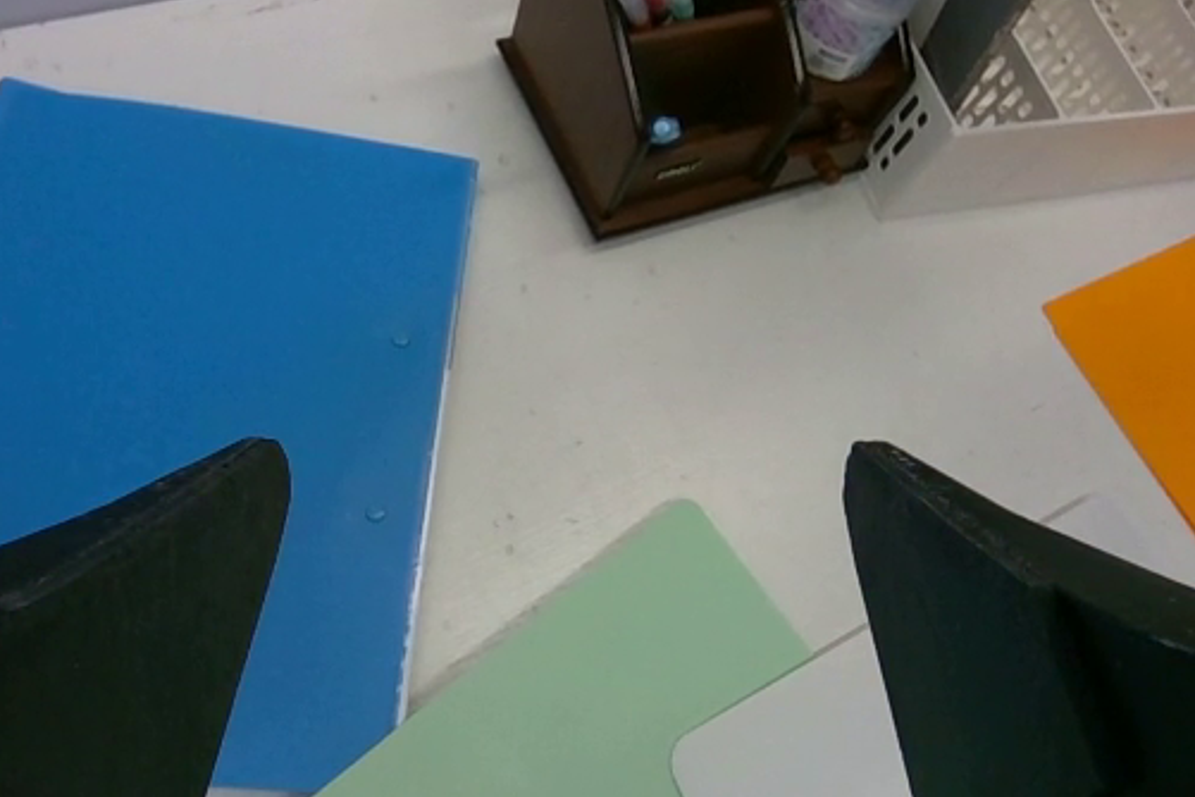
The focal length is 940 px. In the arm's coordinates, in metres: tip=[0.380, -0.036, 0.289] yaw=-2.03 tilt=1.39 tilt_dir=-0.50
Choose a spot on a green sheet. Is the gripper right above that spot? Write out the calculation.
Green sheet: at (523, 795)
Going straight down, the gripper lands at: (423, 704)
Gap right in the picture ≈ 0.045 m
Gap up in the picture ≈ -0.034 m
Picture right, in the arm's axes = (cos(yaw), sin(yaw)) = (cos(-2.03), sin(-2.03)) = (-0.443, -0.896)
Picture up, in the arm's axes = (-sin(yaw), cos(yaw)) = (0.896, -0.443)
Move = gap right × picture right + gap up × picture up = 0.045 × (-0.443, -0.896) + (-0.034) × (0.896, -0.443) = (-0.050, -0.025) m
Goal = tip + move = (0.380, -0.036) + (-0.050, -0.025) = (0.330, -0.061) m
Distance to move = √((-0.050)² + (-0.025)²) = 0.056 m
Lined up (within 0.02 m)? 0.056 ≥ 0.02, so no
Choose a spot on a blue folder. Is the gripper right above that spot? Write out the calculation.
Blue folder: at (151, 285)
Going straight down, the gripper lands at: (423, 704)
Gap right in the picture ≈ -0.145 m
Gap up in the picture ≈ 0.182 m
Picture right, in the arm's axes = (cos(yaw), sin(yaw)) = (cos(-2.03), sin(-2.03)) = (-0.443, -0.896)
Picture up, in the arm's axes = (-sin(yaw), cos(yaw)) = (0.896, -0.443)
Move = gap right × picture right + gap up × picture up = -0.145 × (-0.443, -0.896) + 0.182 × (0.896, -0.443) = (0.227, 0.049) m
Goal = tip + move = (0.380, -0.036) + (0.227, 0.049) = (0.607, 0.013) m
Distance to move = √(0.227² + 0.049²) = 0.232 m
Lined up (within 0.02 m)? 0.232 ≥ 0.02, so no
